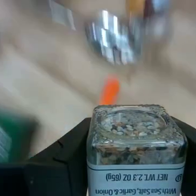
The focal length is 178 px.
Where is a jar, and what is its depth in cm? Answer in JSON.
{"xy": [135, 143], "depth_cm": 6.9}
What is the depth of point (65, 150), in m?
0.07
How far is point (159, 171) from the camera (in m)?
0.07
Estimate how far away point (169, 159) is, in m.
0.07
